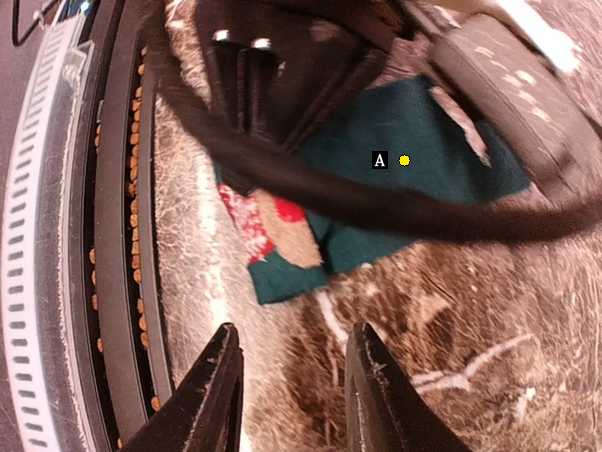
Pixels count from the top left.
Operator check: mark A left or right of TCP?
right

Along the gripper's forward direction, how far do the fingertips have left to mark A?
~9.7 centimetres

